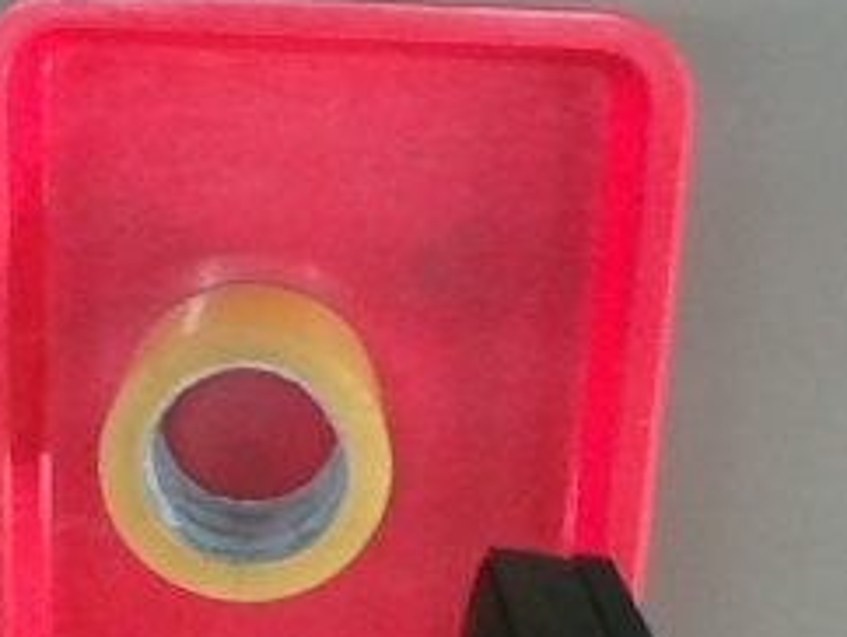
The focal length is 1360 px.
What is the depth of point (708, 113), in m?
0.52
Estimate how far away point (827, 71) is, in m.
0.52
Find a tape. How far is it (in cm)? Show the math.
Location: (229, 547)
Edge pixels: (245, 285), (245, 600)
Size in the image = 600 - 285 = 315 px
True size: about 12.1 cm
Depth = focal length * true size / size in the image = 1360 * 12.1 / 315 = 52.2 cm
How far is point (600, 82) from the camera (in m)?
0.52
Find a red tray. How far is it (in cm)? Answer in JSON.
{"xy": [460, 173], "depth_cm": 53.2}
